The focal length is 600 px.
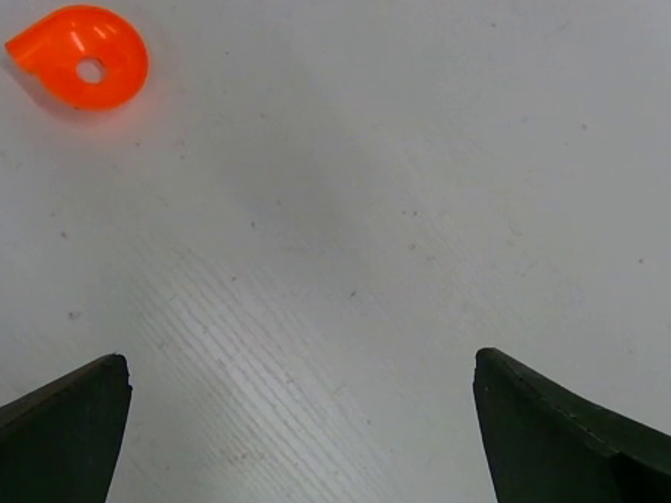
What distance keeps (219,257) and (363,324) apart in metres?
0.078

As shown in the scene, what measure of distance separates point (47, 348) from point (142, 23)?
157mm

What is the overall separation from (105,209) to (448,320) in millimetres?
179

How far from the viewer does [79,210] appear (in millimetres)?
258

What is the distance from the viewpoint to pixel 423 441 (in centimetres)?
29.7

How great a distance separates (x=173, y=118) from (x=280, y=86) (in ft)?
0.192

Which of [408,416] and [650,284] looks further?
[650,284]

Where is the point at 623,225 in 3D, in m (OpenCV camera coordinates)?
(0.182, -0.016, 0.382)

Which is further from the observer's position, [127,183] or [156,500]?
[127,183]

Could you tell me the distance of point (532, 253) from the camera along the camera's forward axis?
0.349m

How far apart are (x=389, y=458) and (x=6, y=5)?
0.893 feet

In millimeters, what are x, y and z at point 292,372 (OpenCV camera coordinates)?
(-20, 57, 279)

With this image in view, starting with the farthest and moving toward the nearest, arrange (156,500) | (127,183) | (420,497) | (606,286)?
(606,286), (420,497), (127,183), (156,500)

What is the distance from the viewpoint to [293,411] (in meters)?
0.275

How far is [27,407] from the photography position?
4.08 inches

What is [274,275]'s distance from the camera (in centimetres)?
28.5

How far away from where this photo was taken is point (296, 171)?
0.302 meters

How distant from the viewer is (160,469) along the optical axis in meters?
0.247

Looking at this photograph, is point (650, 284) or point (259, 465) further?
point (650, 284)

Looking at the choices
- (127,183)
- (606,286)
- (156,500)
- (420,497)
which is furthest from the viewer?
(606,286)

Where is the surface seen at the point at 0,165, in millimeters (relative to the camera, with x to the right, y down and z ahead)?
(-141, -36, 249)

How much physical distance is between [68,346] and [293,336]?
0.099m

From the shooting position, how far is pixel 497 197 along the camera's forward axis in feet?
1.141
